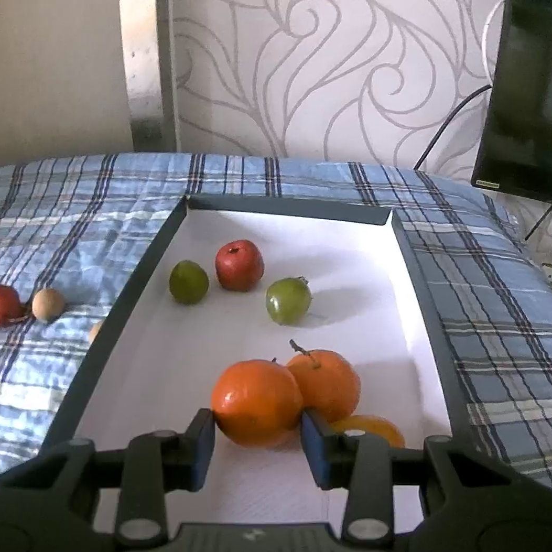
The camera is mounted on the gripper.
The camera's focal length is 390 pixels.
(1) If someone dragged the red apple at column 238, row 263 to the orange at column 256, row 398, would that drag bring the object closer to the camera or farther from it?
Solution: closer
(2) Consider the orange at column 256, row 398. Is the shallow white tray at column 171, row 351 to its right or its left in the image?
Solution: left
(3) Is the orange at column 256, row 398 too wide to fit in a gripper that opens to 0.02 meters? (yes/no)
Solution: yes
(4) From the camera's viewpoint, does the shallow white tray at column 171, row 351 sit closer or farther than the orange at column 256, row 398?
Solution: farther
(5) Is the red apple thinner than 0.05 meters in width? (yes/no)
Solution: yes
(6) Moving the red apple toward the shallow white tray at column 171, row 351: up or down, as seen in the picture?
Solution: down
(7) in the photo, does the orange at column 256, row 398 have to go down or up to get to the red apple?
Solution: up
